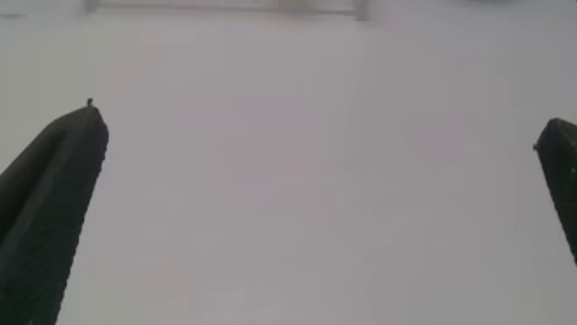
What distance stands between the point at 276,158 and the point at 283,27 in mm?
158

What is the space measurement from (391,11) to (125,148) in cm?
26.5

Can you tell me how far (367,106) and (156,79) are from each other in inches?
5.90

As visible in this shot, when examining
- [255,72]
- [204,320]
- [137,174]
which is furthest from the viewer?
[255,72]

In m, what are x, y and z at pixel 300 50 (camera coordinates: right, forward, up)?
(0.009, 0.440, 0.087)

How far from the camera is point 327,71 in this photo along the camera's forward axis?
419mm

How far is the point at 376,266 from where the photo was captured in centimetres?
29.5

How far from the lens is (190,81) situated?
40.4 cm

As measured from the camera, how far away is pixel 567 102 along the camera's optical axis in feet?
1.32

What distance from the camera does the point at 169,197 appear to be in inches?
12.70

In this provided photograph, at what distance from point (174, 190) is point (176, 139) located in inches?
1.75

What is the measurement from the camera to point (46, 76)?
0.40 metres

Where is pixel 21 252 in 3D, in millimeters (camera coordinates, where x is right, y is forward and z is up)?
(-40, 85, -13)

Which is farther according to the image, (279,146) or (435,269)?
(279,146)

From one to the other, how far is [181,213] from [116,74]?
14.6 cm

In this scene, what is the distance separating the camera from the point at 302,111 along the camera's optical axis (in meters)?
0.39

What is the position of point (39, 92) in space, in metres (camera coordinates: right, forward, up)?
(-0.173, 0.389, 0.049)

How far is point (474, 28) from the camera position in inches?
18.58

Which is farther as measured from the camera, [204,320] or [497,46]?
[497,46]

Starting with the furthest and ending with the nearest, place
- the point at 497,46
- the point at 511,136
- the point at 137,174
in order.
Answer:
the point at 497,46
the point at 511,136
the point at 137,174

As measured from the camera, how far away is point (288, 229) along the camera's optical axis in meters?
0.31

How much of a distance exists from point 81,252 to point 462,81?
28.4cm

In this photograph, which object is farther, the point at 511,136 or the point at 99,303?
the point at 511,136
